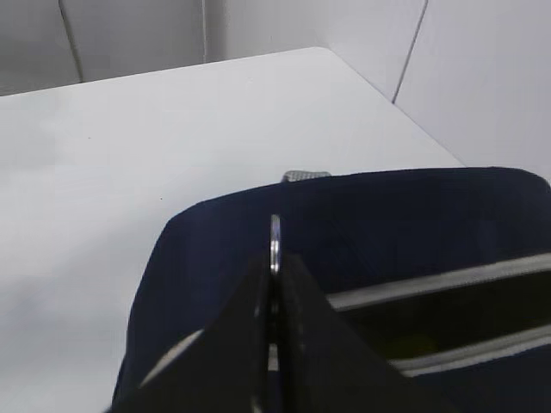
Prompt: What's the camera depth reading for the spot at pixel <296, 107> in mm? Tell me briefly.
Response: Roughly 639 millimetres from the viewpoint.

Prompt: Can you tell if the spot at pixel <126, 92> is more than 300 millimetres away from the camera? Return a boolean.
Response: True

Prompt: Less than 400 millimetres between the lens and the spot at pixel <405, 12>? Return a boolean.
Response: False

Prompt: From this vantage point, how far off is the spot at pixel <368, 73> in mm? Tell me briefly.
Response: Around 694 millimetres.

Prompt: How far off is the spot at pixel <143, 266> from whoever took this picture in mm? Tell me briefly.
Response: Looks like 418 millimetres.

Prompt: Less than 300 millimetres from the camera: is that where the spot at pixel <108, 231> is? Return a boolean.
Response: False

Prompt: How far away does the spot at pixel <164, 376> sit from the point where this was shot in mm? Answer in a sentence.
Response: It's roughly 65 millimetres from the lens.

